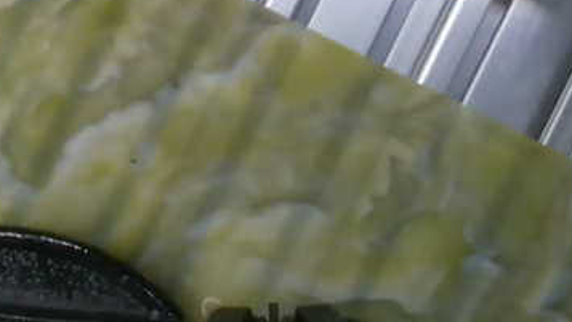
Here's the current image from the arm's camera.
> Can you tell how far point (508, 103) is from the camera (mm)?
332 millimetres.
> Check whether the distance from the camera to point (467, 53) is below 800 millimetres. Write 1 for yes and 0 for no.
1
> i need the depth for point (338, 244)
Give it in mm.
337 millimetres.
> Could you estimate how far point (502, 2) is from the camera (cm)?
33.0 centimetres.
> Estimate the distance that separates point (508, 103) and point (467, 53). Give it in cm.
3.0 centimetres.
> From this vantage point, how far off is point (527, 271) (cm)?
33.3 centimetres.
